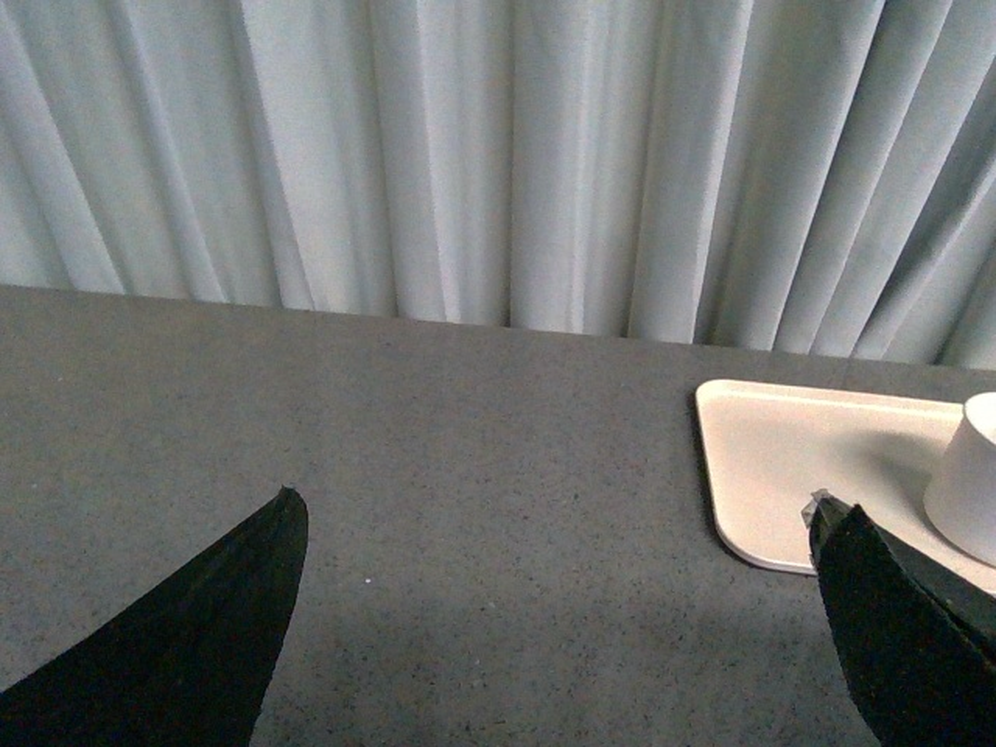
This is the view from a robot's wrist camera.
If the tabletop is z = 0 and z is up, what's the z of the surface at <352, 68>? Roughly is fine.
26 cm
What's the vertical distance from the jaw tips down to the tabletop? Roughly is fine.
23 cm
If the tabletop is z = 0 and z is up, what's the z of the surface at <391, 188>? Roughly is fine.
15 cm
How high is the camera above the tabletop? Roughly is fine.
30 cm
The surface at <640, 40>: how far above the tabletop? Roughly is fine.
29 cm
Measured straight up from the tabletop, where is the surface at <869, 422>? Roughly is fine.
0 cm
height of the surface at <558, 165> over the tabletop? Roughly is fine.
19 cm
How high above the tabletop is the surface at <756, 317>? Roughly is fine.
4 cm
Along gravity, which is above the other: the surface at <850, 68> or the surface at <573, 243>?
The surface at <850, 68>
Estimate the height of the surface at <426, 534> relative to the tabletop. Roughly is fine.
0 cm
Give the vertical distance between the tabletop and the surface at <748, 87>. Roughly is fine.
26 cm
